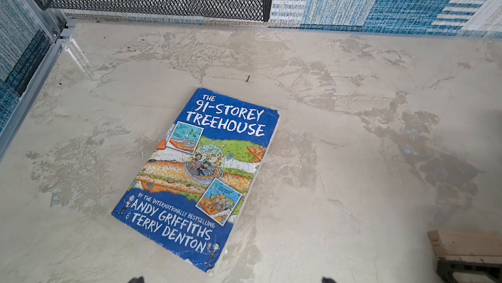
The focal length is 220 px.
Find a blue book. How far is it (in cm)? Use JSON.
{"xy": [181, 203], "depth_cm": 24.2}
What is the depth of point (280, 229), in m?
0.26
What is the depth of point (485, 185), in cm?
29.5
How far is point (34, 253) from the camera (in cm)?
24.2
